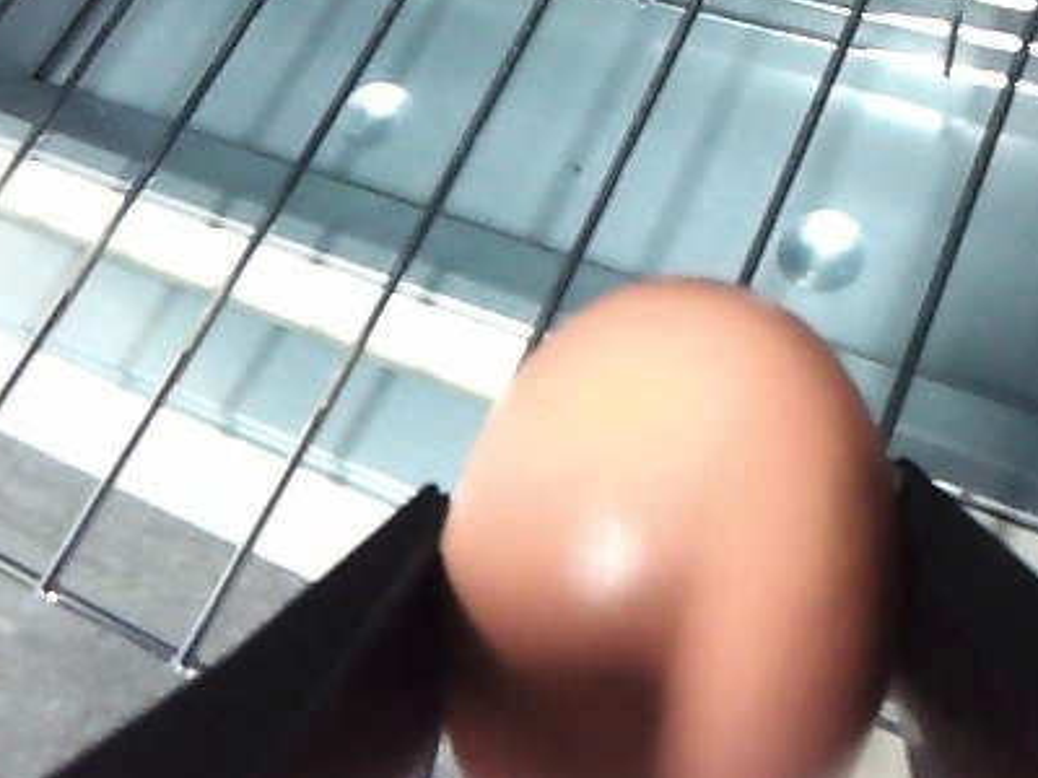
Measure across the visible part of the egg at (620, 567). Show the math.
Physical size ≈ 3.8 cm
Edge pixels: (447, 567), (891, 567)
Size in the image = 891 - 447 = 444 px
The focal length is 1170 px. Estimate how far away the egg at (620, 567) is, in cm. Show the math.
Depth = focal length × physical size / size in the image = 1170 × 3.8 / 444 = 10.0 cm
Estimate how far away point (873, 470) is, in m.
0.104
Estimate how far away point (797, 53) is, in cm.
24.5
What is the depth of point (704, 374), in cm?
10.1
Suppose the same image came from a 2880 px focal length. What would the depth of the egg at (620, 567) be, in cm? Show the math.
Depth = focal length × physical size / size in the image = 2880 × 3.8 / 444 = 24.6 cm
